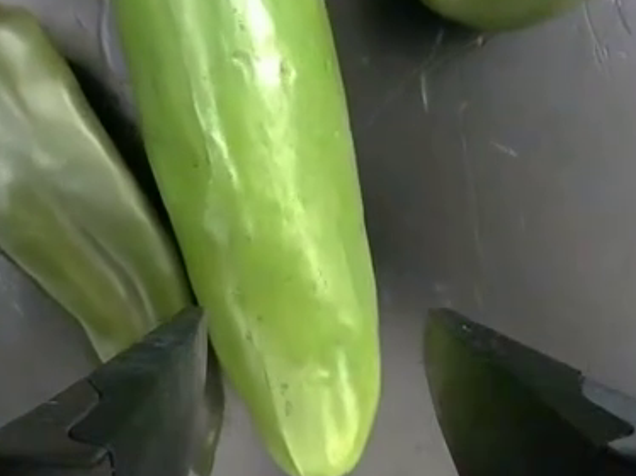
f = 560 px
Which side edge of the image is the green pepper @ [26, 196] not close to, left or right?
right
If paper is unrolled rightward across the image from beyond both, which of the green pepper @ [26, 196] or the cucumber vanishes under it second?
the cucumber
